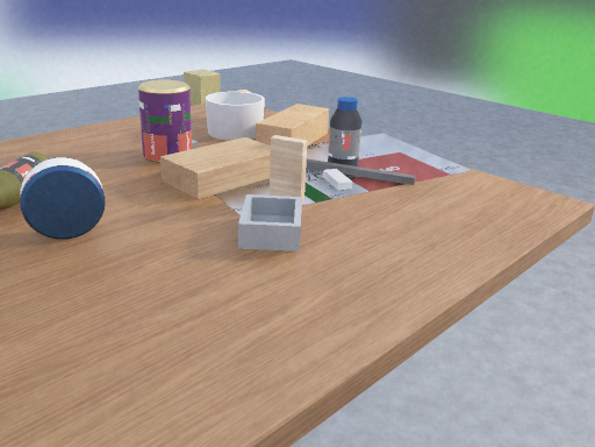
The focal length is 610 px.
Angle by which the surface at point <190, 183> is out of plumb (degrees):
0
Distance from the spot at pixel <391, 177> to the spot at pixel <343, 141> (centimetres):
9.0
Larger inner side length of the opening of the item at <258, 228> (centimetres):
6.9
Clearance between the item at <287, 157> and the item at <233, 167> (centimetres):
5.3
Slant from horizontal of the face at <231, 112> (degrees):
88
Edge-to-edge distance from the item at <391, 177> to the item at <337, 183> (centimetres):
1.4
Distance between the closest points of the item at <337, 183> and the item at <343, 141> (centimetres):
3.5
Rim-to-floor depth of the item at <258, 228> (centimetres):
2.2
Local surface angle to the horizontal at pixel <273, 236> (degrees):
90
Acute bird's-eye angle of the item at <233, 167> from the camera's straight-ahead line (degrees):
44
